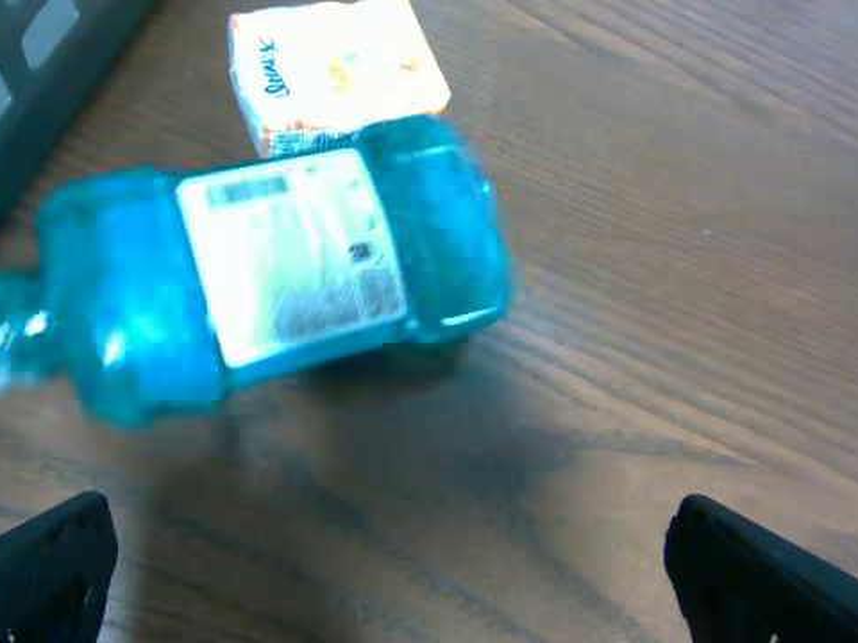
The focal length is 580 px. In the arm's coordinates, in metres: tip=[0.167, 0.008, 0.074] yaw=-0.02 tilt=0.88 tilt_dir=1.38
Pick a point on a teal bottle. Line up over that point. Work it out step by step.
Teal bottle: at (260, 268)
Going straight down, the gripper lands at: (324, 547)
Gap right in the picture ≈ -0.024 m
Gap up in the picture ≈ 0.071 m
Picture right, in the arm's axes = (cos(yaw), sin(yaw)) = (cos(-0.02), sin(-0.02)) = (1.000, -0.020)
Picture up, in the arm's axes = (-sin(yaw), cos(yaw)) = (0.020, 1.000)
Move = gap right × picture right + gap up × picture up = -0.024 × (1.000, -0.020) + 0.071 × (0.020, 1.000) = (-0.023, 0.071) m
Target = tip + move = (0.167, 0.008) + (-0.023, 0.071) = (0.144, 0.079) m
Length of the move = √((-0.023)² + 0.071²) = 0.075 m
Lined up already (within 0.02 m)? 0.075 ≥ 0.02, so no
